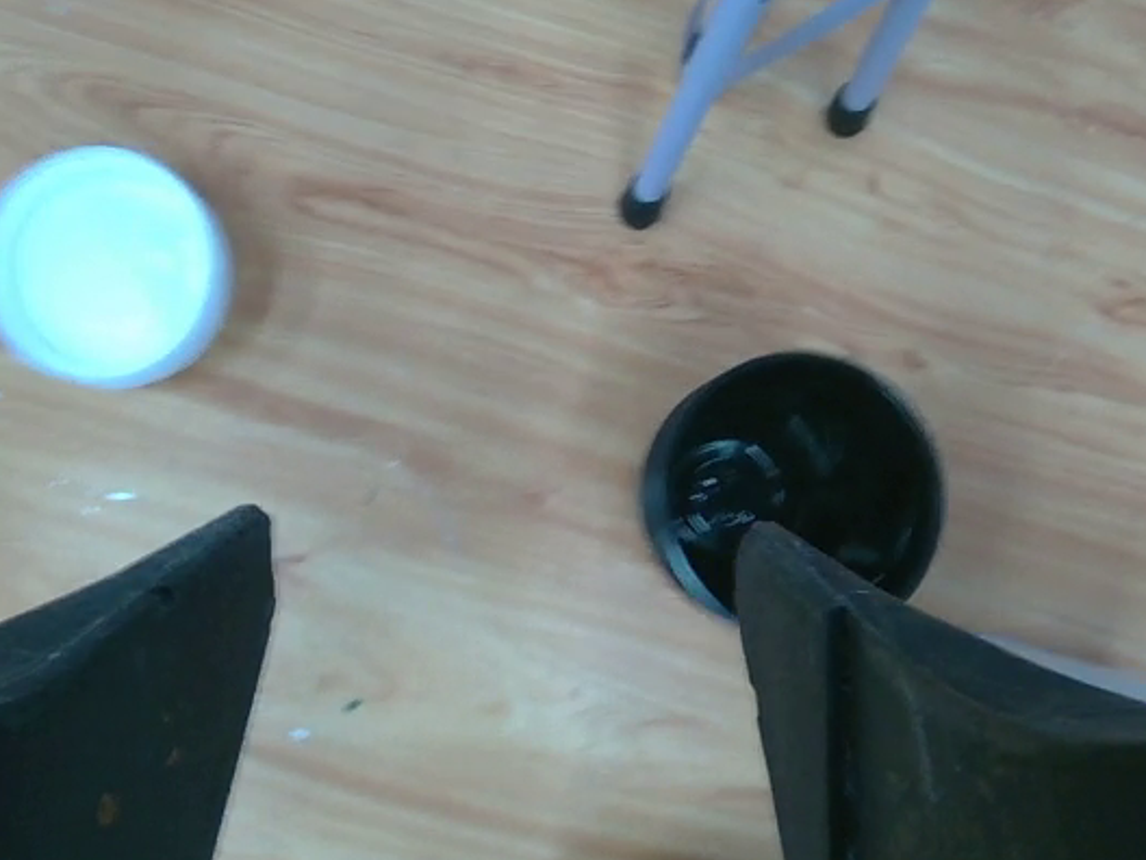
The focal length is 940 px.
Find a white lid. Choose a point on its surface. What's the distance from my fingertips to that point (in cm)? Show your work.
Where the fingertips would meet: at (502, 531), depth ~ 14.9 cm
White lid: at (98, 244), depth ~ 37.0 cm
Ahead = object depth - fingertip depth = 37.0 - 14.9 = 22.1 cm
Right of the fingertips ~ -17.0 cm
Down from the fingertips ~ -8.7 cm
Total distance = sqrt(ahead**2 + right**2 + down**2) = sqrt(22.1**2 + (-17.0)**2 + (-8.7)**2) = 29.2 cm
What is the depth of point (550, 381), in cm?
41.2
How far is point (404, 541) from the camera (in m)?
0.401
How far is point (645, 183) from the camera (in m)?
0.383
